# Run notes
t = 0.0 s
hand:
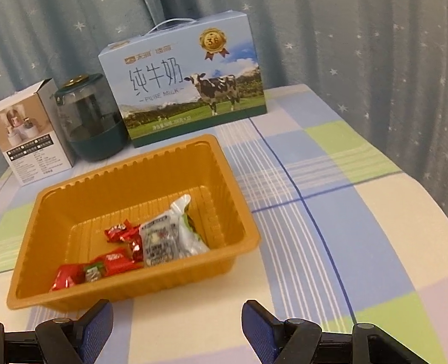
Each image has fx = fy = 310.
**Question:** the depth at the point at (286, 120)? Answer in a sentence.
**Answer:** In this image, the depth of the point at (286, 120) is roughly 0.585 meters.

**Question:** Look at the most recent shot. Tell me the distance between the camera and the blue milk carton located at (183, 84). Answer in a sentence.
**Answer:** The blue milk carton located at (183, 84) has a depth from the camera of 0.567 meters.

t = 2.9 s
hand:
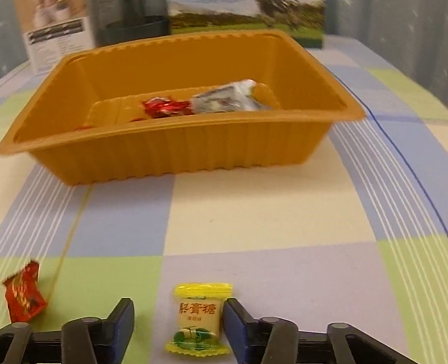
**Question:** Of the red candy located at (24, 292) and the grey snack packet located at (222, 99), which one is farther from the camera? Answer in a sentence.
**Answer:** Between the red candy located at (24, 292) and the grey snack packet located at (222, 99), the one that lies farther from the camera is the grey snack packet.

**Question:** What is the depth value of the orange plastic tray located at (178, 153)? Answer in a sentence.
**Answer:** Looking through the camera, the orange plastic tray located at (178, 153) is about 0.234 meters away.

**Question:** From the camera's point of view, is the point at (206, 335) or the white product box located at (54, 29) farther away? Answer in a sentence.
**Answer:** Checking the white product box located at (54, 29) against the point at (206, 335), the farther from the camera turns out to be the white product box located at (54, 29).

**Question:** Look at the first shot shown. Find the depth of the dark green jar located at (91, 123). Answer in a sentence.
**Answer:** The dark green jar located at (91, 123) lies at roughly 0.556 meters from the camera.

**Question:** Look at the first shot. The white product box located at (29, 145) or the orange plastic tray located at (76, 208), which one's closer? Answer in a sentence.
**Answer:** Weighing the orange plastic tray located at (76, 208) against the white product box located at (29, 145) for camera distance, the nearer is the orange plastic tray.

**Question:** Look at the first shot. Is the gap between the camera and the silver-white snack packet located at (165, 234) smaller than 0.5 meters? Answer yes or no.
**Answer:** Yes.

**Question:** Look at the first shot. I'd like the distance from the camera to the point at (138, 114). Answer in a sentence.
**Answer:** The point at (138, 114) has a depth from the camera of 0.582 meters.

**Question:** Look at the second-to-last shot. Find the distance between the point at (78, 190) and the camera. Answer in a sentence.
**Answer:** In camera coordinates, the point at (78, 190) has a depth of 0.423 meters.

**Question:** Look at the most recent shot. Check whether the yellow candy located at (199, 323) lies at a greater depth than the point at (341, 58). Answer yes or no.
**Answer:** No.

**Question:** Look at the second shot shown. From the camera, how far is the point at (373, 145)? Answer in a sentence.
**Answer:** From the lens, the point at (373, 145) is about 0.297 meters away.

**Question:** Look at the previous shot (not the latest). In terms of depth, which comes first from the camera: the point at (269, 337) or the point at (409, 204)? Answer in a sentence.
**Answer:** From the camera's viewpoint, the closer of the point at (269, 337) and the point at (409, 204) is the point at (269, 337).

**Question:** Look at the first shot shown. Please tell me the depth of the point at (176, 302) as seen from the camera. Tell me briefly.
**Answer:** The point at (176, 302) sits 0.311 meters from the camera.

